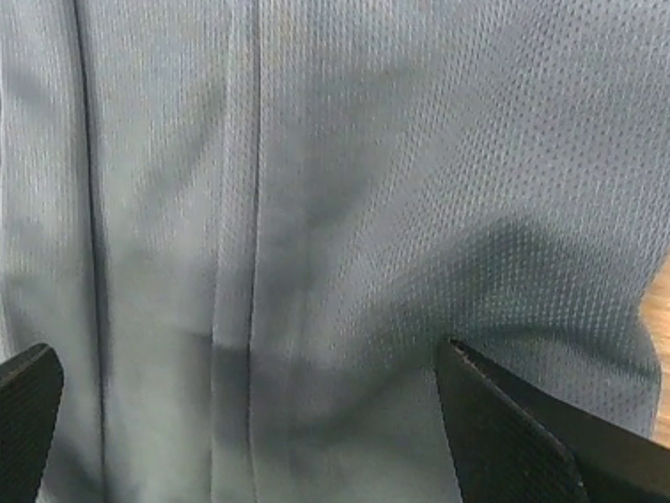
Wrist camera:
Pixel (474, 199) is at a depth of 5.4 in.
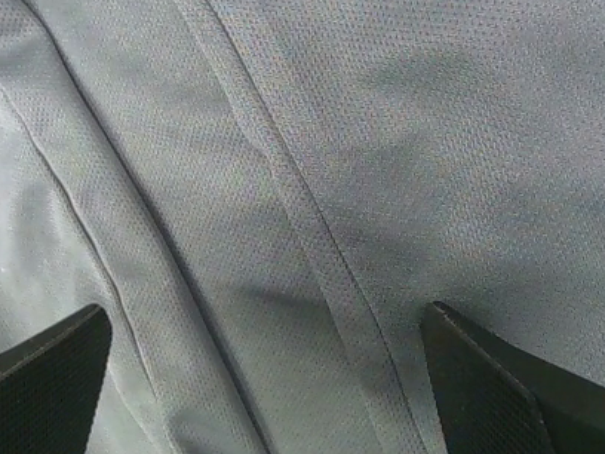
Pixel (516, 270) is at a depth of 5.4 in.
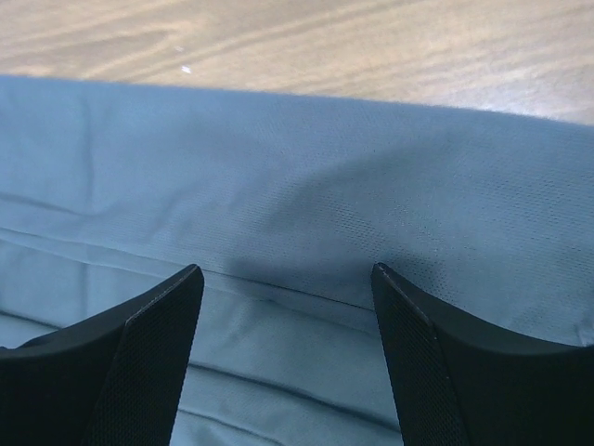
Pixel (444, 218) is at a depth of 5.7 in.
